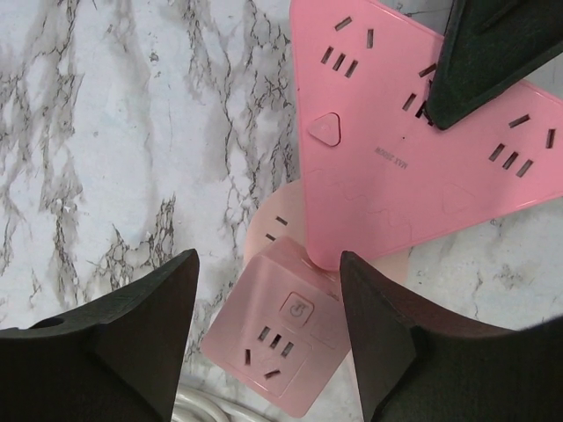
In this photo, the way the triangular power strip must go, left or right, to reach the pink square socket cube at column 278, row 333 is left.
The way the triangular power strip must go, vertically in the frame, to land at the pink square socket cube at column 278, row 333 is down.
